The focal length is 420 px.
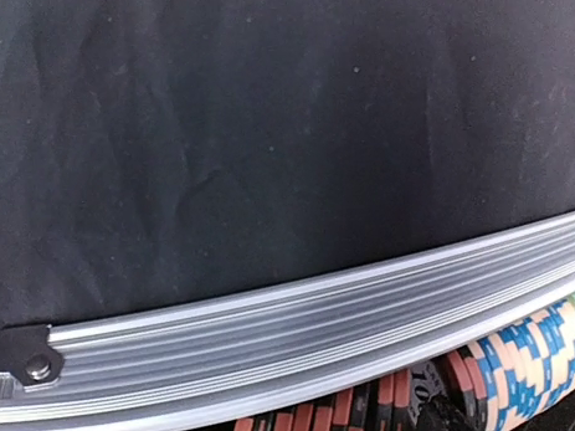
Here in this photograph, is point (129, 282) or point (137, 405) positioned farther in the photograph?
point (129, 282)

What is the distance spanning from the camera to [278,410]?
3.09 inches

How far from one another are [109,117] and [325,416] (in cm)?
7.1

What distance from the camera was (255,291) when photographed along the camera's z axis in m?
0.095

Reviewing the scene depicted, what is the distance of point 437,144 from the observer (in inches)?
3.77

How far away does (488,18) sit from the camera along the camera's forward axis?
85 millimetres

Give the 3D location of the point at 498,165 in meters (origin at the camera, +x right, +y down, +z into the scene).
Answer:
(0.058, -0.013, 0.106)

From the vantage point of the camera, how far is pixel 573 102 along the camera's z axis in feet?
0.349

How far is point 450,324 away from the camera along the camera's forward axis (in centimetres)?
8.3

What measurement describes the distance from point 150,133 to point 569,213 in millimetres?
137

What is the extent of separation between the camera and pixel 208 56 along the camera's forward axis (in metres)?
0.071

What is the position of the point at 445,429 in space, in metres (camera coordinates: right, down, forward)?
(0.032, 0.045, 0.076)

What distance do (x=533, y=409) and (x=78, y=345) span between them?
0.112 m

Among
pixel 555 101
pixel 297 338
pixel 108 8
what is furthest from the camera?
pixel 555 101

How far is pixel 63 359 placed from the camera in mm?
74

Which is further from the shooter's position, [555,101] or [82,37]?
[555,101]

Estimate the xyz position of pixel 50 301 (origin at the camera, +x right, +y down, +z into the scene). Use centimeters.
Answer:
(-5.2, 1.9, 8.1)

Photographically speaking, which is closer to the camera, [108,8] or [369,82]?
[108,8]

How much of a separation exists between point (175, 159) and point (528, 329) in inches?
3.67

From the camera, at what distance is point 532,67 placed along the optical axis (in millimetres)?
95

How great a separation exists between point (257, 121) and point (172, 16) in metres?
0.026

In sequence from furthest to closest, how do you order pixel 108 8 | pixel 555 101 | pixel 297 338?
pixel 555 101 → pixel 297 338 → pixel 108 8

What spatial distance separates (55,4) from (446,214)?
10.1 centimetres
